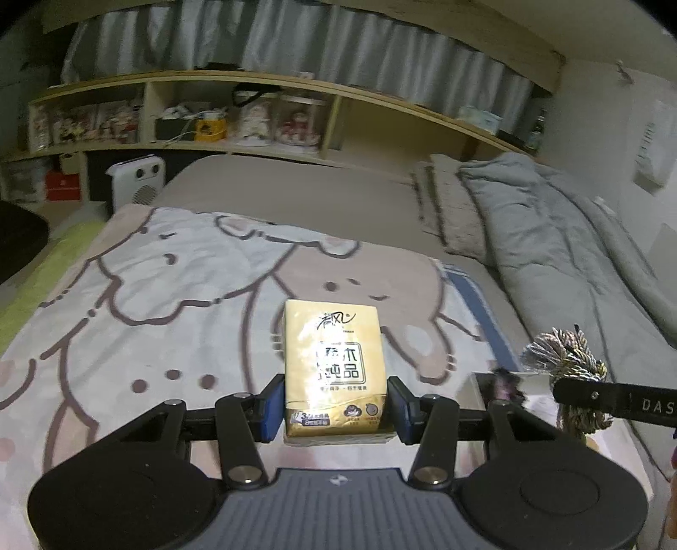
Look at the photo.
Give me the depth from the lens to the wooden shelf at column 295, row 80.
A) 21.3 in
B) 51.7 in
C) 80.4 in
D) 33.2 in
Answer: D
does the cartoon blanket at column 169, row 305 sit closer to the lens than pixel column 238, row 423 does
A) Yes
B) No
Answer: B
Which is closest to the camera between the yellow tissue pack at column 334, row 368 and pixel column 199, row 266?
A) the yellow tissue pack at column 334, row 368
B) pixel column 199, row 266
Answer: A
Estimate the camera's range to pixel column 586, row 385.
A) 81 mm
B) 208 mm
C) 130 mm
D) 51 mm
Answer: C
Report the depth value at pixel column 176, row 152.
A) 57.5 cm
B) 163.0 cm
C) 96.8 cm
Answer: C
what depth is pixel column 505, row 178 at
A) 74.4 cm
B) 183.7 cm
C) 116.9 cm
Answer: A
